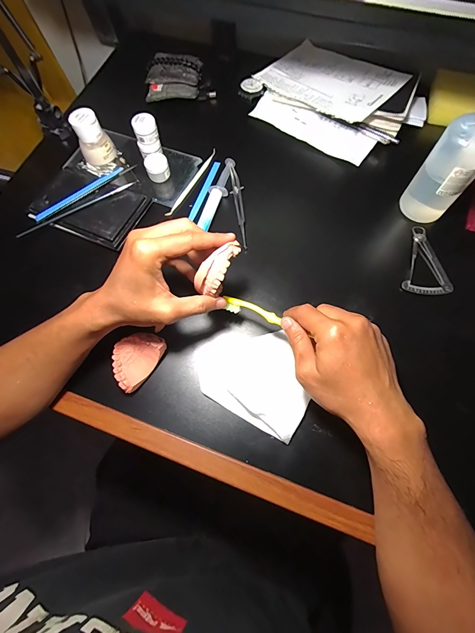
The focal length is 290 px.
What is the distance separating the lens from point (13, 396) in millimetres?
288

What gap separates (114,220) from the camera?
0.40 m

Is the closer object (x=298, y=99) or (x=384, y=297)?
(x=384, y=297)

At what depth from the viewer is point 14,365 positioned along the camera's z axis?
28.3 centimetres

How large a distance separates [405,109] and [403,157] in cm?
6.6

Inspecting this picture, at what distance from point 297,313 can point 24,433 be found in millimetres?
1065

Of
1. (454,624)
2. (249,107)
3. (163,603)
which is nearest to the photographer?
(454,624)

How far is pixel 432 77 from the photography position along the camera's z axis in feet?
1.66

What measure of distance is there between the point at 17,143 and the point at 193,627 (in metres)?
0.98

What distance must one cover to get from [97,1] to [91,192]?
0.40m

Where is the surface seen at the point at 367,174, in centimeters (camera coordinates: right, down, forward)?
(20.9, -22.7, 46.7)

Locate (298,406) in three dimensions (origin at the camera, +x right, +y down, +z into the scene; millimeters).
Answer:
(68, 100, 325)

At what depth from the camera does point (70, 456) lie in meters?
1.02

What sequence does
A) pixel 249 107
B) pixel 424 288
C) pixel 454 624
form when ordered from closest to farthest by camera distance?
1. pixel 454 624
2. pixel 424 288
3. pixel 249 107

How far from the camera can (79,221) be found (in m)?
0.41

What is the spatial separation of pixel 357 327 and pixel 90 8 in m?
0.79

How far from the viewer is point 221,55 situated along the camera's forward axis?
0.56 m

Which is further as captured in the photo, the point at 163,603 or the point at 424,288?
the point at 424,288

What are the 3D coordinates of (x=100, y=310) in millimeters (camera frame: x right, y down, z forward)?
(-136, -6, 289)

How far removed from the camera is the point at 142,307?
285 mm

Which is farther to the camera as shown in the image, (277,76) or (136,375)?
(277,76)

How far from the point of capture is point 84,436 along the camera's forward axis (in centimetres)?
103.7

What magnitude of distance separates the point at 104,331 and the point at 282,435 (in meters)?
0.22
